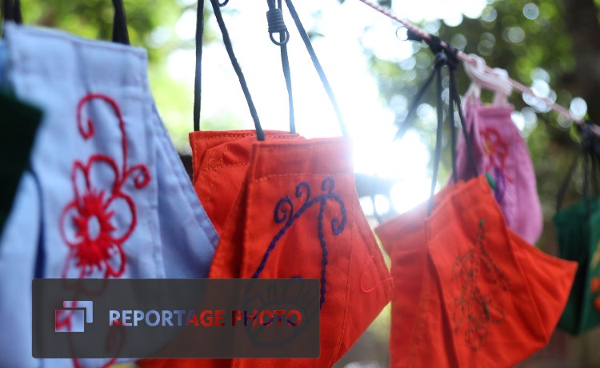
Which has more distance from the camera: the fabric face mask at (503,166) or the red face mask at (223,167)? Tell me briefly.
The fabric face mask is farther.
